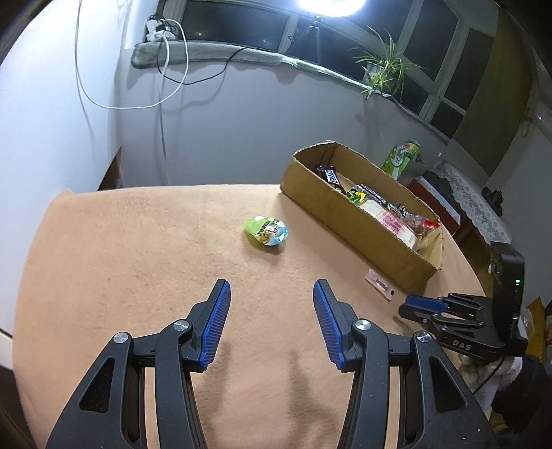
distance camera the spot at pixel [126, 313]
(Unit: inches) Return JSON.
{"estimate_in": 5.8}
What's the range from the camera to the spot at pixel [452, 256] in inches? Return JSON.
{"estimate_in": 13.8}
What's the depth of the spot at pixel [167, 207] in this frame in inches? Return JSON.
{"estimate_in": 9.4}
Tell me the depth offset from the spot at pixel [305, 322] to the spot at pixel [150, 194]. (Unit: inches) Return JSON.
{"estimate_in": 2.0}
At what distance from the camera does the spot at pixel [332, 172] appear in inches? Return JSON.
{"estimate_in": 14.0}
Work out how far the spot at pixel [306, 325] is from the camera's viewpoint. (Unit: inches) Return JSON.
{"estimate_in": 7.5}
